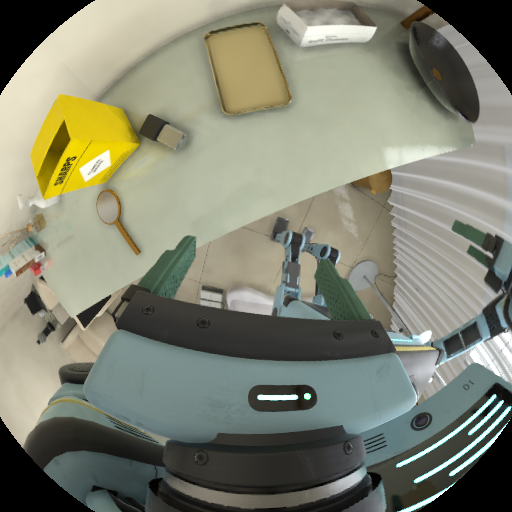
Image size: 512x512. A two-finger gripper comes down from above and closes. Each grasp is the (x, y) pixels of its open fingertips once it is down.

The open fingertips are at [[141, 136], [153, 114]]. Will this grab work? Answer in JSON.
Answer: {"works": false, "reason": "off_balance"}

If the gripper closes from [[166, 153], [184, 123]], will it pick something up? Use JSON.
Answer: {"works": true}

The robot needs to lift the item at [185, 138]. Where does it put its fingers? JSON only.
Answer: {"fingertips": [[158, 148], [175, 120]]}

